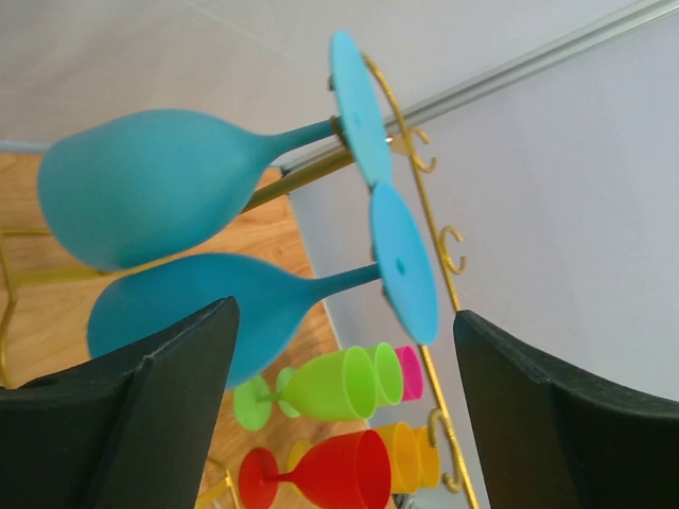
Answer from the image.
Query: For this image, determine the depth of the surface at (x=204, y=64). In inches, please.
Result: 13.9
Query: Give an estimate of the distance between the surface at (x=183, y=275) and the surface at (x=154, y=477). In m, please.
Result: 0.133
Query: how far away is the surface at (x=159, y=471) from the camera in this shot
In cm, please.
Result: 8.8
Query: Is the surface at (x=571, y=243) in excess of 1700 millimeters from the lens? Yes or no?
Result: No
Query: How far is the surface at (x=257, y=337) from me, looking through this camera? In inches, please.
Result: 7.9
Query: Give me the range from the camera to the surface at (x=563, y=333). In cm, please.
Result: 71.7
